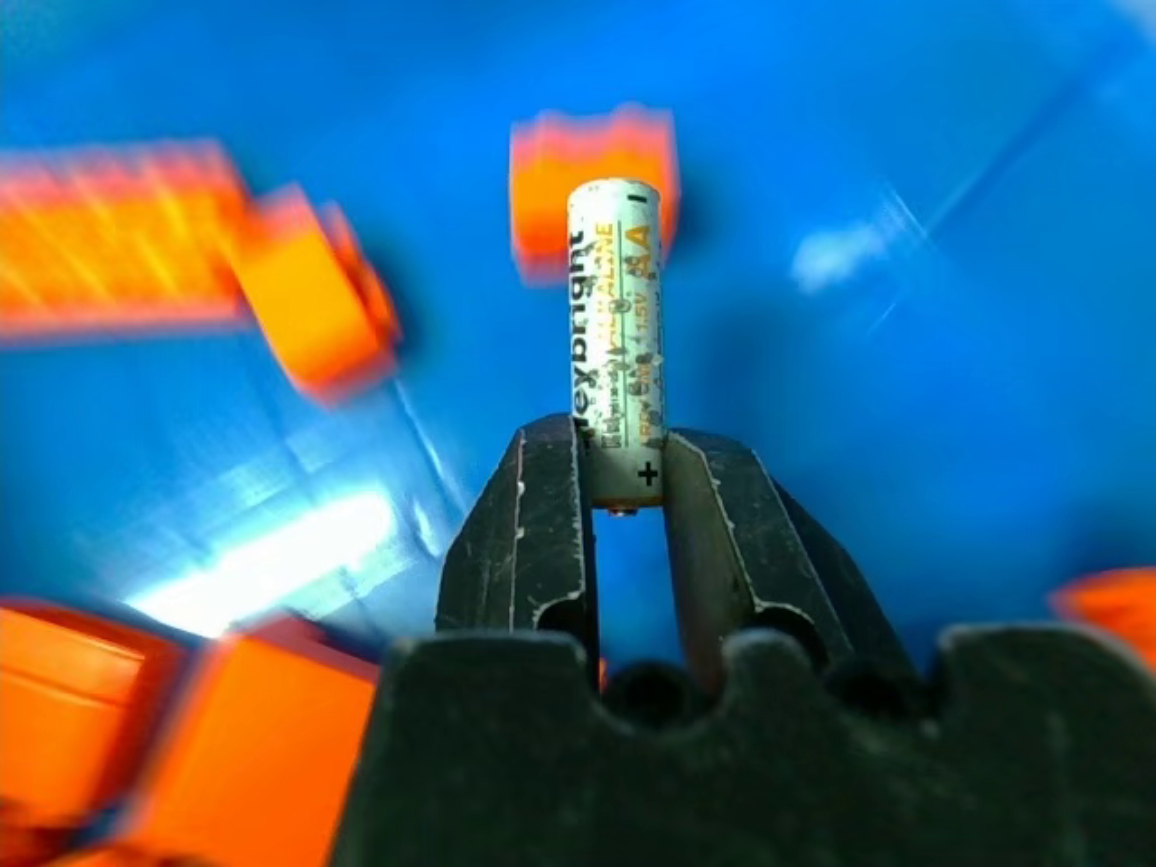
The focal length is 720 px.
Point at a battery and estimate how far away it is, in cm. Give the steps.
Location: (615, 326)
Endpoints: (613, 179), (620, 508)
Apparent size = √((620 - 613)² + (508 - 179)²) = 329 px
Actual size ≈ 5.2 cm
Depth = focal length · actual size / apparent size = 720 · 5.2 / 329 = 11.4 cm
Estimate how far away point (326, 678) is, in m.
0.11
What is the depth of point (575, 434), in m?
0.10
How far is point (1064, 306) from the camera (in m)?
0.15
